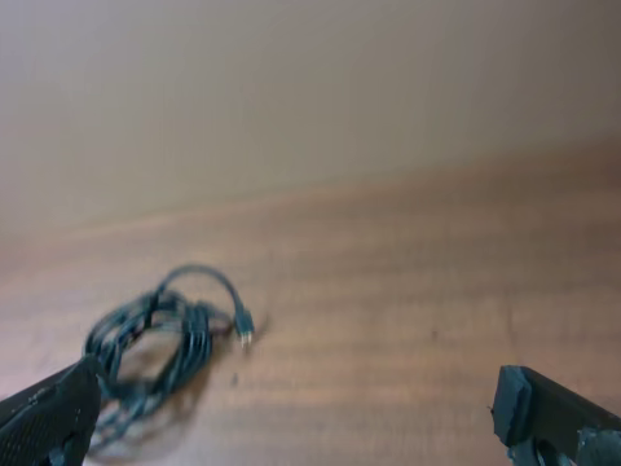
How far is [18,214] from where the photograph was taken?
0.746 metres

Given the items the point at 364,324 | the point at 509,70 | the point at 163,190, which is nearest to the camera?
the point at 364,324

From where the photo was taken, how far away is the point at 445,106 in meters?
0.557

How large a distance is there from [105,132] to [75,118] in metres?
0.048

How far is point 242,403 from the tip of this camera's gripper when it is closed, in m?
0.244

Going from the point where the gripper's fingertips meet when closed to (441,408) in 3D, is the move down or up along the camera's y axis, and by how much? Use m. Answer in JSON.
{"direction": "down", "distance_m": 0.079}

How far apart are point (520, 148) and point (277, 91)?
13.37 inches

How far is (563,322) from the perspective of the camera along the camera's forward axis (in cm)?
30.6

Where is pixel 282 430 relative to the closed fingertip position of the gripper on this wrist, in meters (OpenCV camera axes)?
(-0.017, 0.101, 0.191)

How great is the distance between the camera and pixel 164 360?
1.240ft

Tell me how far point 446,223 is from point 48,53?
1.936ft

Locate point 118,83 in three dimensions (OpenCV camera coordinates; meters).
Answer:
(-0.277, -0.215, 0.596)

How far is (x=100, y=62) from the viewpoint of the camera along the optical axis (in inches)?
22.96

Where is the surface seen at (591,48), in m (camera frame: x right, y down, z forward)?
(0.334, -0.219, 0.498)

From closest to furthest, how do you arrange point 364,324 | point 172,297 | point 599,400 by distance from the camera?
point 599,400 < point 364,324 < point 172,297

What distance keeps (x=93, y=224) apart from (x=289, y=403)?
22.86 inches

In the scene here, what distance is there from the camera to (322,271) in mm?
439

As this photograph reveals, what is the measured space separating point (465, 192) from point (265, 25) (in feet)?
1.071

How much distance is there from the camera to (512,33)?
1.644 feet

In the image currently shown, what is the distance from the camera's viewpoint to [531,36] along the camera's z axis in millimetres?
500

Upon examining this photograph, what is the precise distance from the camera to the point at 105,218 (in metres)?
0.724

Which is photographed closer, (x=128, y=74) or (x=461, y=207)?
(x=461, y=207)

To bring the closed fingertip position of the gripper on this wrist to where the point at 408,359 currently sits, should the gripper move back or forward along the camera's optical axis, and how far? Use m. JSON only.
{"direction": "forward", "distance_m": 0.219}

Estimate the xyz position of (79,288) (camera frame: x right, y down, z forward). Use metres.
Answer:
(-0.303, 0.072, 0.542)

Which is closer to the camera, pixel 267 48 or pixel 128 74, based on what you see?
pixel 267 48

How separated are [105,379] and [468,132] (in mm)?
516
